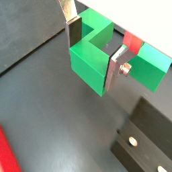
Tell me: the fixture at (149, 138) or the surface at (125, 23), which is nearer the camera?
The surface at (125, 23)
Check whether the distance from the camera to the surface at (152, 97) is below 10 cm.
Nope
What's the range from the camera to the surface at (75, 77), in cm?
25.6 cm
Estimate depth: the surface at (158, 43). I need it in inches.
2.4 in
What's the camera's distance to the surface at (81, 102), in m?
0.226 m
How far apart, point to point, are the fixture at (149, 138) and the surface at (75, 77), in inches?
6.9 in
